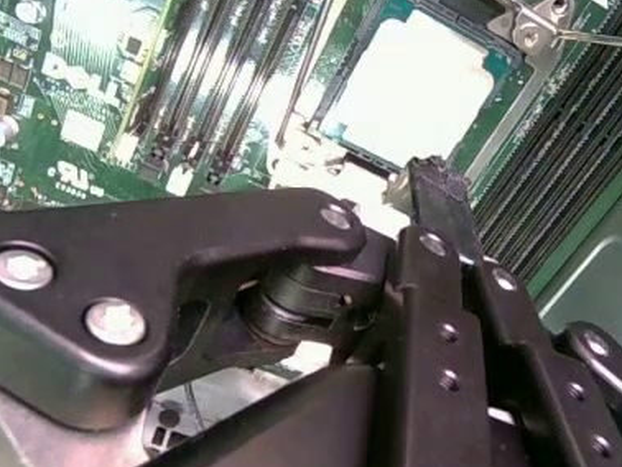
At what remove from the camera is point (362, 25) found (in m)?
0.209

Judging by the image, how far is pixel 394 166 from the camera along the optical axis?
23.2 cm

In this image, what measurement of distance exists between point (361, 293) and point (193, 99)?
131 mm

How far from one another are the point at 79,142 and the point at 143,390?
18.6cm

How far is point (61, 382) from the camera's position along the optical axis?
70 mm

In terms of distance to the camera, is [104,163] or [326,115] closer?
[326,115]

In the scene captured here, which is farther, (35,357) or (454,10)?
(454,10)

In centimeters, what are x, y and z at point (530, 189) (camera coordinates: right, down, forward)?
(8.0, -1.6, 23.2)

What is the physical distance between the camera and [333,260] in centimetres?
11.3

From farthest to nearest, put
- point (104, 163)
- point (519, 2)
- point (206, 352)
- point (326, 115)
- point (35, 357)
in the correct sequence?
point (104, 163) > point (326, 115) > point (519, 2) > point (206, 352) > point (35, 357)

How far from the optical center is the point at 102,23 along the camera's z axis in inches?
8.60

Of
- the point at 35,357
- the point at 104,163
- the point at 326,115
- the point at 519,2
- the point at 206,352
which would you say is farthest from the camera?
the point at 104,163

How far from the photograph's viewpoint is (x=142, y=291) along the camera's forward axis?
8.1 cm

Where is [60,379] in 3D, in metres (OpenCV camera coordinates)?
(-0.026, 0.015, 0.070)

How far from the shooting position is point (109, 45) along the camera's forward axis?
0.729 feet

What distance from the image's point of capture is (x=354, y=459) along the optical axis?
2.99 inches

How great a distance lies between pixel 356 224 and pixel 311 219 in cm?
1.0

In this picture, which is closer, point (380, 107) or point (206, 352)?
point (206, 352)

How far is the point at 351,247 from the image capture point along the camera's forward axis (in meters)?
0.115

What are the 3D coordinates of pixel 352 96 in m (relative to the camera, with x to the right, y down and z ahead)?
(0.014, -0.045, 0.216)

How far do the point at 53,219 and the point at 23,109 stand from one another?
0.170 metres

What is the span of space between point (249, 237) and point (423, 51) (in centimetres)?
12.9

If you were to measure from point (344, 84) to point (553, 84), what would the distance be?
7.2 cm
